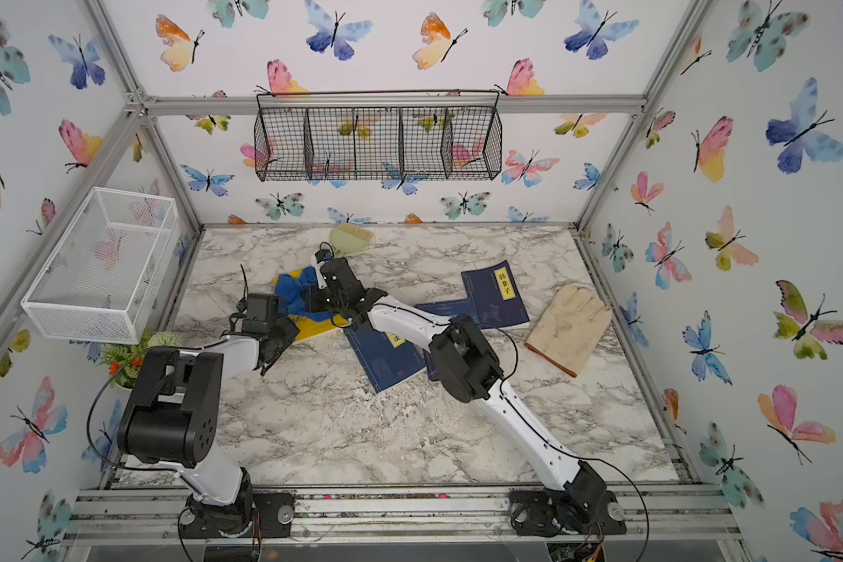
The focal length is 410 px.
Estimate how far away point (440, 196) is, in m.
1.20
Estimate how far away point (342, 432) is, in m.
0.85
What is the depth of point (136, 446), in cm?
46.0
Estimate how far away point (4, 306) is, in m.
0.58
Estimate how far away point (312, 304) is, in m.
0.95
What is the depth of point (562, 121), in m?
1.01
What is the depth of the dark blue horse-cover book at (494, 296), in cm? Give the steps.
Edge pixels: (470, 304), (517, 288)
Physical size ≈ 12.6 cm
Size in the image = √((517 - 470)² + (304 - 288)²) = 50 px
Depth = focal length × physical size / size in the image = 410 × 12.6 / 50 = 103.3 cm
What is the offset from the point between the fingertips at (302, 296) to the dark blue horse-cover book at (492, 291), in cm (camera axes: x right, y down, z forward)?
49.7, -1.1, 2.3
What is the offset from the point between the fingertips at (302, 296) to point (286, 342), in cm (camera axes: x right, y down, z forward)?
-0.7, 8.7, -16.3
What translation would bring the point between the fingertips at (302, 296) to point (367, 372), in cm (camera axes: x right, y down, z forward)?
16.9, 16.4, -11.6
